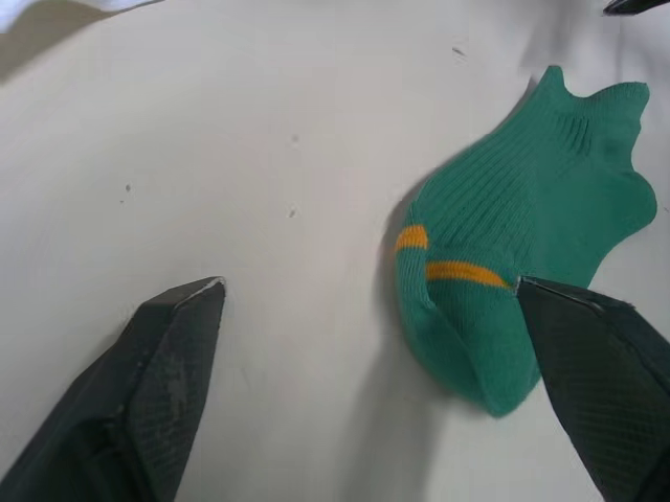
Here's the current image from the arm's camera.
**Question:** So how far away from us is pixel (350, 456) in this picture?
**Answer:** Estimated at 10.1 cm.

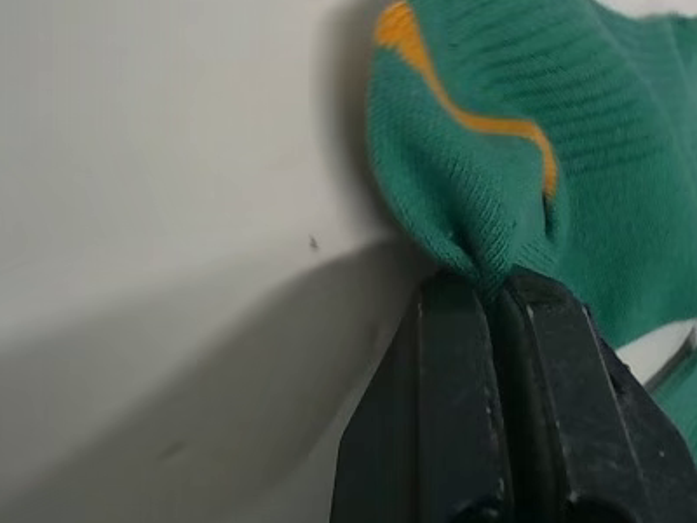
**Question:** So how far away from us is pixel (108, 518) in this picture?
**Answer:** Estimated at 7.4 cm.

